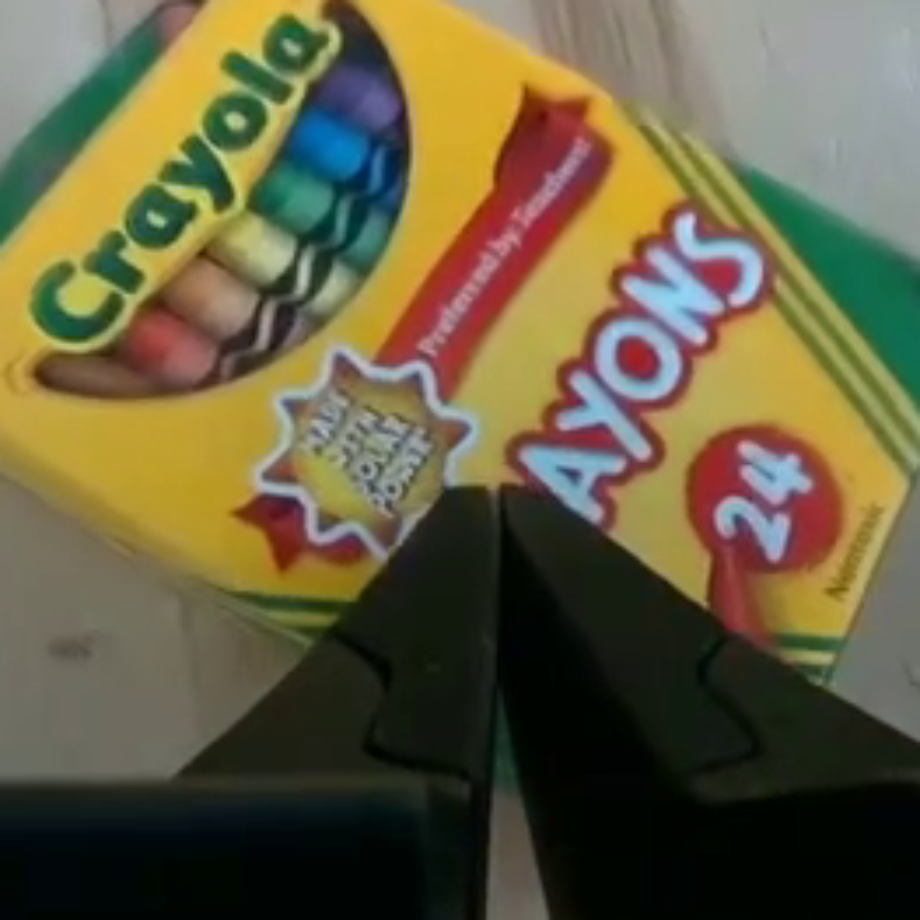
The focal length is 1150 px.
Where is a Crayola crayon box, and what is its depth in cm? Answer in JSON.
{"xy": [351, 274], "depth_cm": 12.5}
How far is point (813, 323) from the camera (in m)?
0.12
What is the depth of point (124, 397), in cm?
11.9
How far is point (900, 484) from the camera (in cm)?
11.9
